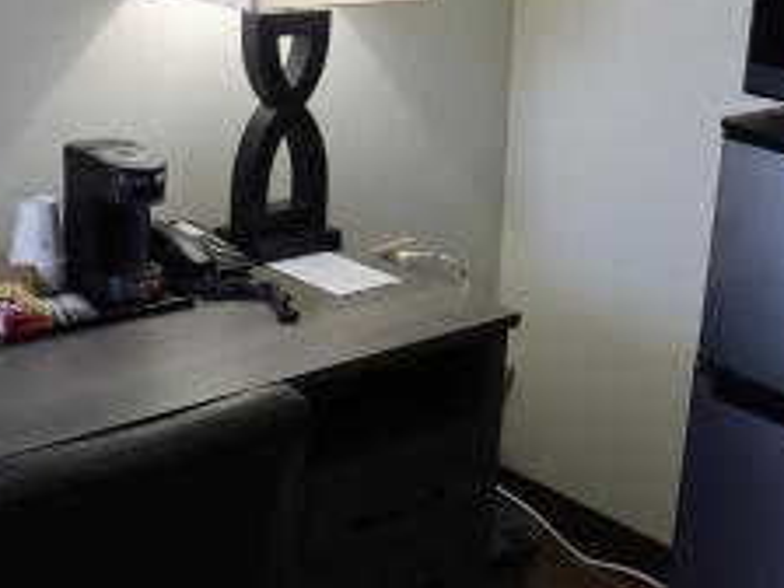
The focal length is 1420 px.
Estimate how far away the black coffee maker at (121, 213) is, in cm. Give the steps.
Opposite edges: (115, 138), (115, 308)
Actual span across the line of sight ≈ 25.4 cm
Span in the image = 308 - 138 = 170 px
Depth = focal length × actual span / span in the image = 1420 × 25.4 / 170 = 212.2 cm
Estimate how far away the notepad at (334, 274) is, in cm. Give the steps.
Opposite edges: (267, 267), (400, 281)
Actual span across the line of sight ≈ 22.2 cm
Span in the image = √((400 - 267)² + (281 - 267)²) = 134 px
Depth = focal length × actual span / span in the image = 1420 × 22.2 / 134 = 235.3 cm
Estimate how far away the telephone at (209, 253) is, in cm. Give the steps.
Opposite edges: (160, 262), (252, 263)
Actual span across the line of sight ≈ 14.5 cm
Span in the image = √((252 - 160)² + (263 - 262)²) = 92 px
Depth = focal length × actual span / span in the image = 1420 × 14.5 / 92 = 223.8 cm
